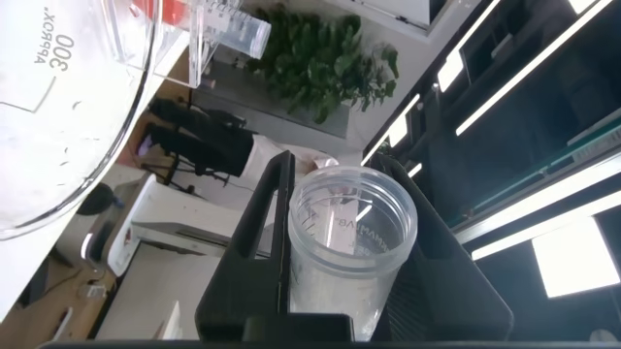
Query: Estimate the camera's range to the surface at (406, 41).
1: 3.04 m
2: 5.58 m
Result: 1: 3.04 m
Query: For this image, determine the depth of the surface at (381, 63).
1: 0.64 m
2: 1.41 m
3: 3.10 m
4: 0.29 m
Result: 3: 3.10 m
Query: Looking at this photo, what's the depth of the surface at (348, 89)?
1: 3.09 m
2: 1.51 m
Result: 1: 3.09 m
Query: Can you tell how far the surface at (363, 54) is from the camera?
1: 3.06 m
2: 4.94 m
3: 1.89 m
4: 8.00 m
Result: 1: 3.06 m
